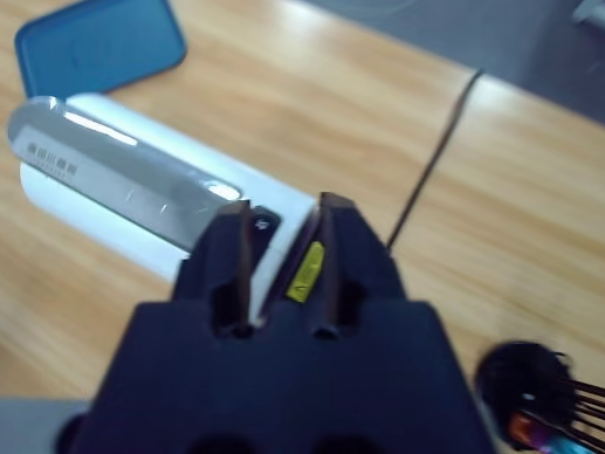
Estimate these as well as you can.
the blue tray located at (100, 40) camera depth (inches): 20.4
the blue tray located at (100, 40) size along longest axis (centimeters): 24.2
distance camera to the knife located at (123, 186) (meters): 0.222
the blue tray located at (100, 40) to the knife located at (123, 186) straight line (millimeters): 424
